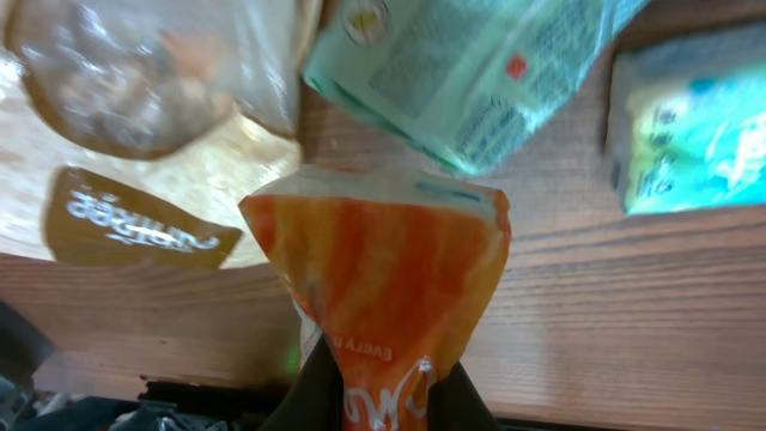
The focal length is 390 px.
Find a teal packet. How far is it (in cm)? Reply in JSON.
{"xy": [687, 111], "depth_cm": 10.9}
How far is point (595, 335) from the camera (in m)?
0.22
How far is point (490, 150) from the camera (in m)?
0.13
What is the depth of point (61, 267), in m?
0.29
